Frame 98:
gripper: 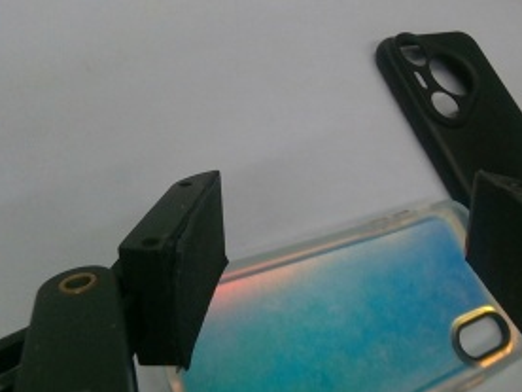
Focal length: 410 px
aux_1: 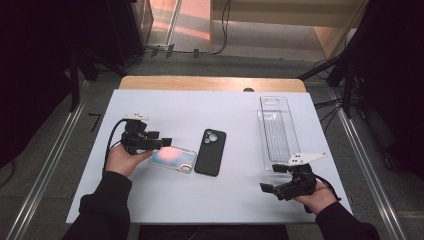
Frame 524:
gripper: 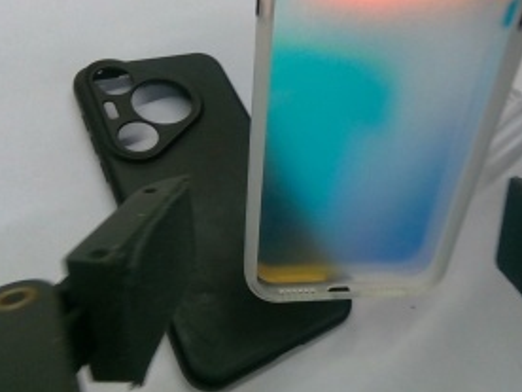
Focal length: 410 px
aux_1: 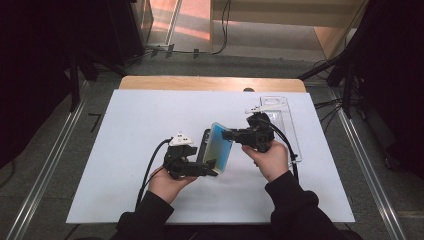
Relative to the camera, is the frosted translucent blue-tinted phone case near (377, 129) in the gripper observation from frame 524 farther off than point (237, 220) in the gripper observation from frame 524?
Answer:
No
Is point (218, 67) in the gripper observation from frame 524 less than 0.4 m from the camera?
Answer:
Yes
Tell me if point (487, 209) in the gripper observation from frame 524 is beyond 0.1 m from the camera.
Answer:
Yes
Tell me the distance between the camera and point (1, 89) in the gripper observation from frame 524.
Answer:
0.206 m
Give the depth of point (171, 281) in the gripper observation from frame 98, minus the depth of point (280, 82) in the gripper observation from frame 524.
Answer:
-0.037 m
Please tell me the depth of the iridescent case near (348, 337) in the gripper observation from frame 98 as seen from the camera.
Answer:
0.158 m
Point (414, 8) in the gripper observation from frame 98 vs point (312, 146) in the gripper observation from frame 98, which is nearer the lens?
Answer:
Point (312, 146) in the gripper observation from frame 98
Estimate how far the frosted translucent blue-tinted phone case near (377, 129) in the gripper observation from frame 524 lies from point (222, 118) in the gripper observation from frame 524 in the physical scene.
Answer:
0.111 m
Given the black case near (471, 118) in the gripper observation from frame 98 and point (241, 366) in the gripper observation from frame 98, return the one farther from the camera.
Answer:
The black case near (471, 118) in the gripper observation from frame 98
